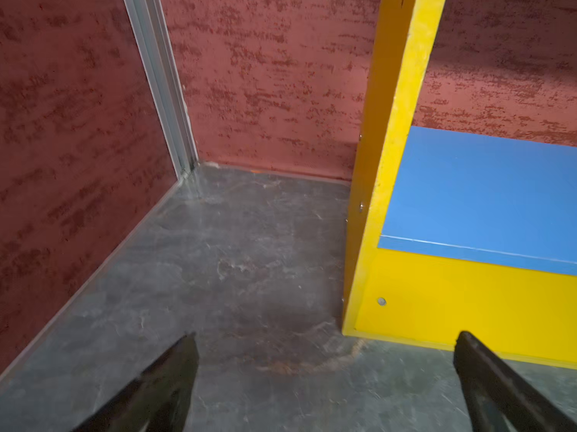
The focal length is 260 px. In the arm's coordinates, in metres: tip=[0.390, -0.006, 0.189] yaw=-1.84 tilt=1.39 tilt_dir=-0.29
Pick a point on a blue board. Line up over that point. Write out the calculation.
Blue board: pixel (568, 210)
Spot straight below the gripper: below the picture
Error right in the picture ~ 0.224 m
Error up in the picture ~ 0.132 m
Picture right, in the arm's axes = (cos(yaw), sin(yaw)) = (cos(-1.84), sin(-1.84)) = (-0.266, -0.964)
Picture up, in the arm's axes = (-sin(yaw), cos(yaw)) = (0.964, -0.266)
Move = error right * picture right + error up * picture up = 0.224 * (-0.266, -0.964) + 0.132 * (0.964, -0.266) = (0.068, -0.251) m
New position = tip + move = (0.390, -0.006) + (0.068, -0.251) = (0.458, -0.257) m
Distance to move = sqrt(0.068**2 + (-0.251)**2) = 0.260 m
Already lined up (within 0.02 m)? 0.260 >= 0.02, so no
